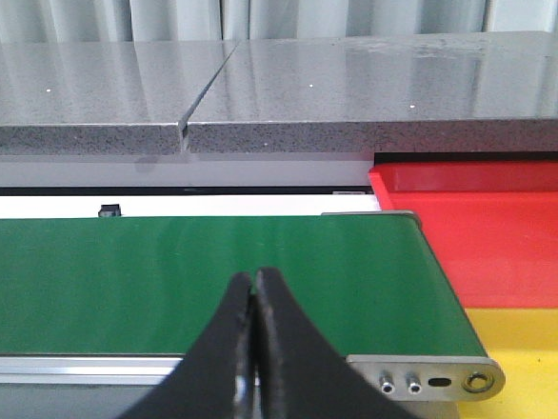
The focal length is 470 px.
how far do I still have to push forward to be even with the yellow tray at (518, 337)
17.6 centimeters
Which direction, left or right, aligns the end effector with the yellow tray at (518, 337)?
right
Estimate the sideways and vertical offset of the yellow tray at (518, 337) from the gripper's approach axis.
right 18.4 centimeters, down 15.0 centimeters
